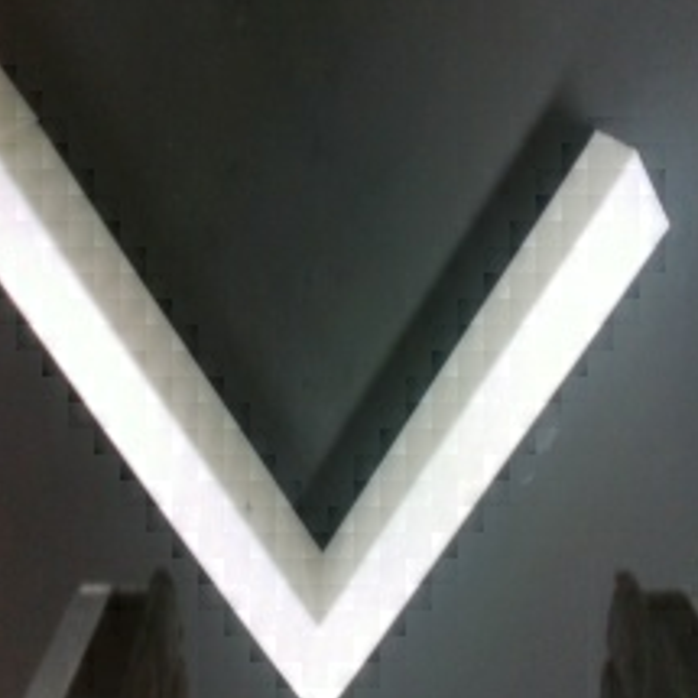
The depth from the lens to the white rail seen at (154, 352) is 191 mm.
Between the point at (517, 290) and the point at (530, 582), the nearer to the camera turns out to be the point at (517, 290).
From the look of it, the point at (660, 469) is 226 mm from the camera.
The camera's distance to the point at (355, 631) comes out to 205 mm.
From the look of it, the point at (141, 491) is 224 mm from the camera.
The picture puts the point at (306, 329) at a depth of 209 mm.
